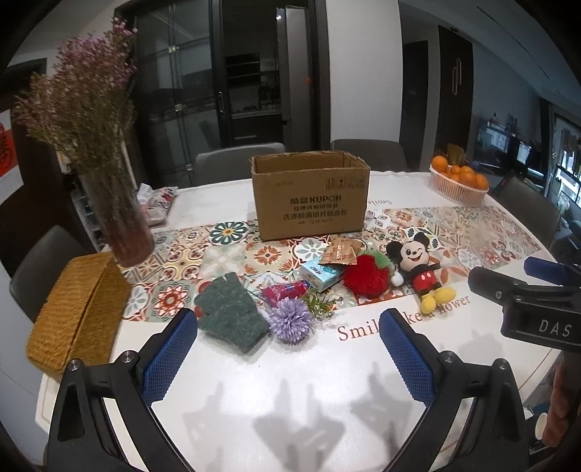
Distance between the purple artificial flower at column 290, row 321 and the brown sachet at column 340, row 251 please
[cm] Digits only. 14.4
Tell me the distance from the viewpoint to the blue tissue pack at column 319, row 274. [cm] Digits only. 34.4
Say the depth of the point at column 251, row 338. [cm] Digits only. 26.6
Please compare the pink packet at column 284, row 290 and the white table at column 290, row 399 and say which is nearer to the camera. white table
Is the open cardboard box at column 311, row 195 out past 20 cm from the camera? yes
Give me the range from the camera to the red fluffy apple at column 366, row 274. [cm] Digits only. 32.5
